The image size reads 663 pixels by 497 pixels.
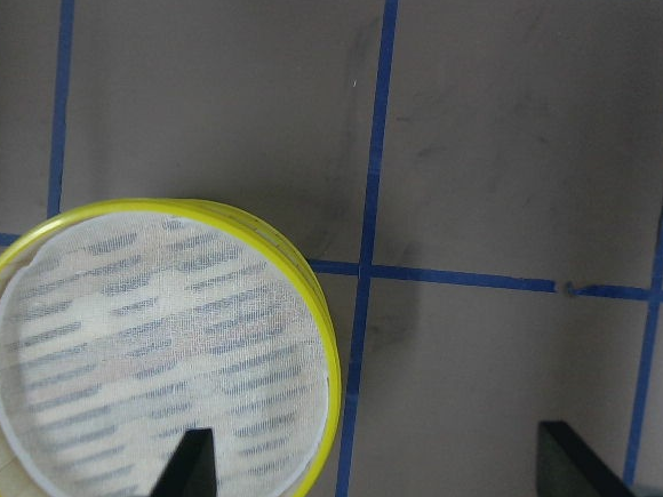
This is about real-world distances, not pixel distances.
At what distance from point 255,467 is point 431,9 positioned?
35.5 cm

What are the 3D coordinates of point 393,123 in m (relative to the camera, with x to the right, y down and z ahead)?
(0.049, -0.098, 0.413)

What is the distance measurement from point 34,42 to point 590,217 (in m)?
0.455

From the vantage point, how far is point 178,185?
41.3 centimetres

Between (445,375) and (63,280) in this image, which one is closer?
(63,280)

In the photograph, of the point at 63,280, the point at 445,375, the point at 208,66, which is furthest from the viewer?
the point at 445,375

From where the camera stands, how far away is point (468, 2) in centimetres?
40.6

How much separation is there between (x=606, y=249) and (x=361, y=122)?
0.223 m

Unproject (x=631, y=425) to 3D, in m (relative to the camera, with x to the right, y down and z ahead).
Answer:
(0.250, 0.148, 0.439)

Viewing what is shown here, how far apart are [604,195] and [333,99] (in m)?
0.230

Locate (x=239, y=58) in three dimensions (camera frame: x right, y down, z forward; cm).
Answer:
(-7.1, -14.6, 40.5)

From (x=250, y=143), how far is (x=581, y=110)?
0.263 m

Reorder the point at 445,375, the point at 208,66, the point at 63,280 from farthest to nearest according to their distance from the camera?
the point at 445,375
the point at 208,66
the point at 63,280

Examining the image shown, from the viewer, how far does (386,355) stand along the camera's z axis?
16.88 inches

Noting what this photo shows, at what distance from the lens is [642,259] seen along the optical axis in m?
0.427

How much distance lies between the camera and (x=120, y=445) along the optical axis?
340 millimetres

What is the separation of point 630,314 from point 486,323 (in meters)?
0.120

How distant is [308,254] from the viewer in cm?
42.0

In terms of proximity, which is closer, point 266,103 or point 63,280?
point 63,280

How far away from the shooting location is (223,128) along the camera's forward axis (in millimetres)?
410

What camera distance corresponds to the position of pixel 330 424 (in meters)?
0.310

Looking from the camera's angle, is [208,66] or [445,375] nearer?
[208,66]

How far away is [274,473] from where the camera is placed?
339 millimetres
